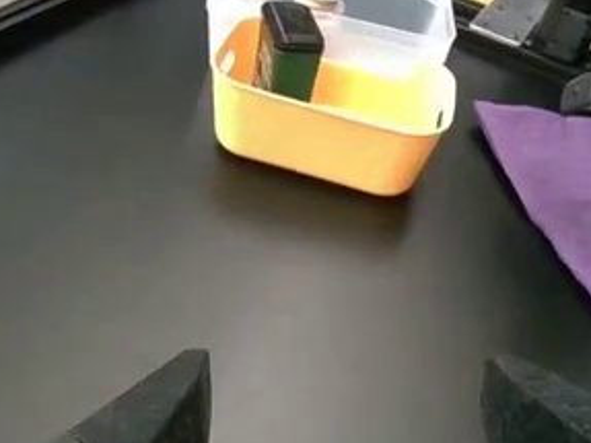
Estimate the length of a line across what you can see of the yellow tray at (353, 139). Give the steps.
Physical span: about 13.8 cm
Opposite edges: (213, 81), (439, 137)
Span in pixels = sqrt((439 - 213)^2 + (137 - 81)^2) = 233 px
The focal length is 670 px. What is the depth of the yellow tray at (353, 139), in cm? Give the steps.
Distance = focal length * physical span / span in pixels = 670 * 13.8 / 233 = 39.7 cm
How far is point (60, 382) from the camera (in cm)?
30.7
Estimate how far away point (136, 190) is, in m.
0.41
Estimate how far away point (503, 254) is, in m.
0.42
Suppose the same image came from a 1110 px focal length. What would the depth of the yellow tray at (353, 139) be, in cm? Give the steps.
Distance = focal length * physical span / span in pixels = 1110 * 13.8 / 233 = 65.7 cm
